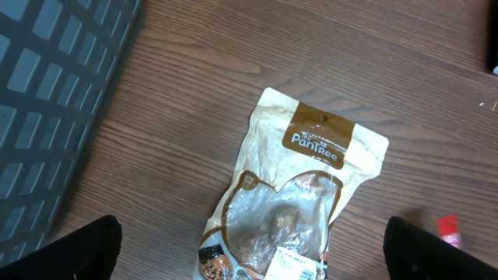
The beige plastic snack pouch at (x=303, y=179) on the left side of the tool? Write 1 for yes and 0 for no. 0
How much does the wrist need to advance for the fingertips to be even with the beige plastic snack pouch at (x=303, y=179), in centimeters? A rough figure will do. Say it as you would aloud. Sixteen centimetres
